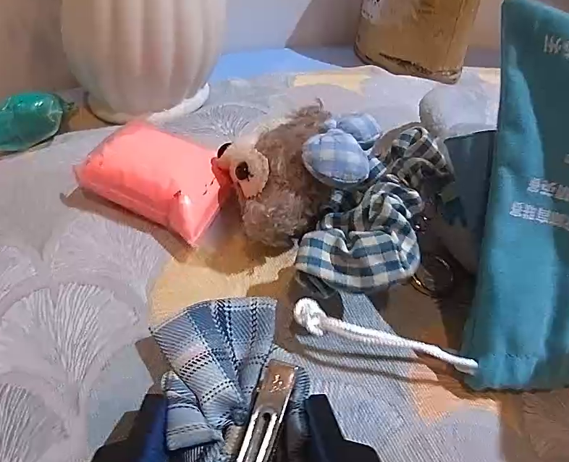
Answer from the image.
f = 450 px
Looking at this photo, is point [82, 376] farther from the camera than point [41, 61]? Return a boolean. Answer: False
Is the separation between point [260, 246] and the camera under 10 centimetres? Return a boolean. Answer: False
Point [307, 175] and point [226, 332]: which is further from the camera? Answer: Point [307, 175].
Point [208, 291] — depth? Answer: 15.4 centimetres.
